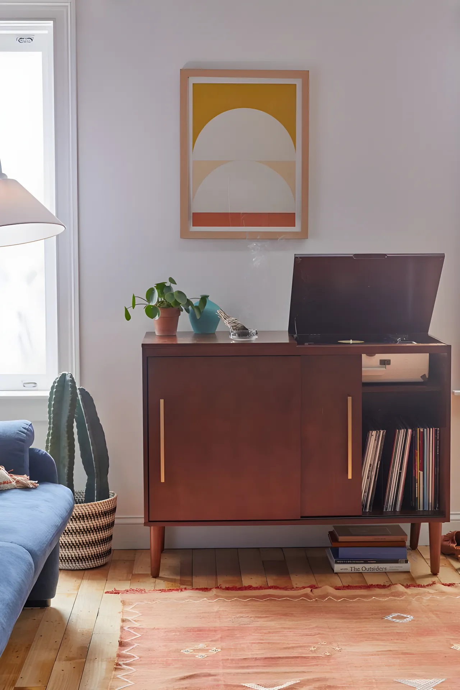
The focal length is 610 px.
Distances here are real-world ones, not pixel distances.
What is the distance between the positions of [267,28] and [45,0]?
96 centimetres

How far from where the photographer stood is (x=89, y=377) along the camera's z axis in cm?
273

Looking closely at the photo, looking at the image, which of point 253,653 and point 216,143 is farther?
point 216,143

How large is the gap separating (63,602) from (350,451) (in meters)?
1.23

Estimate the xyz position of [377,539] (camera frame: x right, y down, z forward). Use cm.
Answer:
(61, 81, 254)

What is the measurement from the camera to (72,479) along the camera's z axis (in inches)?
99.1

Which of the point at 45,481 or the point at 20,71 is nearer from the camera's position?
the point at 45,481

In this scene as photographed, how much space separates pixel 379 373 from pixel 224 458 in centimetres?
72

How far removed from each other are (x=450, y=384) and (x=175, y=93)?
1688 millimetres

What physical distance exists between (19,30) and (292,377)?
76.9 inches

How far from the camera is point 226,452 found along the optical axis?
234 centimetres

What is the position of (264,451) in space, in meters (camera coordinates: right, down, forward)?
(0.13, 0.41, 2.35)

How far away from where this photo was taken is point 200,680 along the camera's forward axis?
1771 mm

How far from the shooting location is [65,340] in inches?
107

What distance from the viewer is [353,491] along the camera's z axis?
240 centimetres

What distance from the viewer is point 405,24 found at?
105 inches

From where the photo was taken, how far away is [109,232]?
2689 millimetres

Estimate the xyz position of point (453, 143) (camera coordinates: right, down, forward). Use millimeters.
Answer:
(998, -901, 2715)

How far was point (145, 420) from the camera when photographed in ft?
7.62

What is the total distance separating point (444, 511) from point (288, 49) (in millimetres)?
2055

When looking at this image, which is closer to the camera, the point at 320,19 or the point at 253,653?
the point at 253,653
